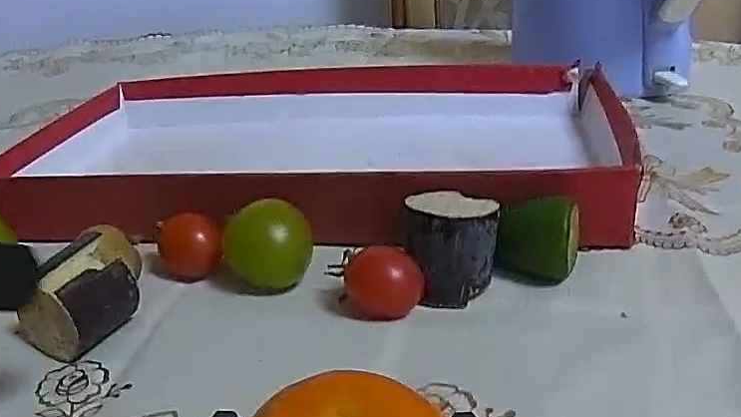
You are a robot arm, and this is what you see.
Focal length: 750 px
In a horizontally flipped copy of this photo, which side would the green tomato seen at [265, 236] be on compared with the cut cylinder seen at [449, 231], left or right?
right
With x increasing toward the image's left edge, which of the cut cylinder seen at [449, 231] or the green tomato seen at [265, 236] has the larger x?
the green tomato
